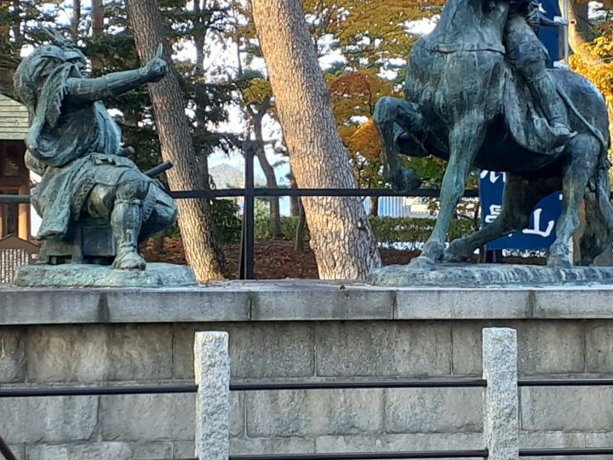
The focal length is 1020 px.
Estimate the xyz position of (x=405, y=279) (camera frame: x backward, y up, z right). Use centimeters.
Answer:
(-663, -32, 64)

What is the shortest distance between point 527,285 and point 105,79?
10.0 feet

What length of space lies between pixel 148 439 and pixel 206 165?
14485 mm

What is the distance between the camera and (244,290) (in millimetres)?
6268

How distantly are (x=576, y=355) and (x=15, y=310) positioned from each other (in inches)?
138

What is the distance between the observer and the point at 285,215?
1365 inches

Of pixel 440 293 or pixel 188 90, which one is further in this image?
pixel 188 90

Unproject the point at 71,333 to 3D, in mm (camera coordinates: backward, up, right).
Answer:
(-6130, -620, -1409)

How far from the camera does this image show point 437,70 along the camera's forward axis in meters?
6.86

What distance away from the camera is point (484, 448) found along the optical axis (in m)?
5.87

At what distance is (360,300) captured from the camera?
6244 millimetres

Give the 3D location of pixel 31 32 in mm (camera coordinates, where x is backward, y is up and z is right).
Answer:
(-20622, 4030, -5633)

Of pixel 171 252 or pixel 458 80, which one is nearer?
pixel 458 80

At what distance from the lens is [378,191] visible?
948cm

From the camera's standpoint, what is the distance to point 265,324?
6.33 m

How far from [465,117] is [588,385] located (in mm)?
1938

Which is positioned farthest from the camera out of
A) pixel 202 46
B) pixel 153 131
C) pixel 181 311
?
pixel 202 46

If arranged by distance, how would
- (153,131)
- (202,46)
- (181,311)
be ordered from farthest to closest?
(202,46) → (153,131) → (181,311)

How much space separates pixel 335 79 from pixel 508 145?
40.9 ft

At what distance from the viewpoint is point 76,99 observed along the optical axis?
6647mm

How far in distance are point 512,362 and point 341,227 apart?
16.8ft

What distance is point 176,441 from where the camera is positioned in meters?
6.29

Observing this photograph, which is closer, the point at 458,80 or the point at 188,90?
the point at 458,80
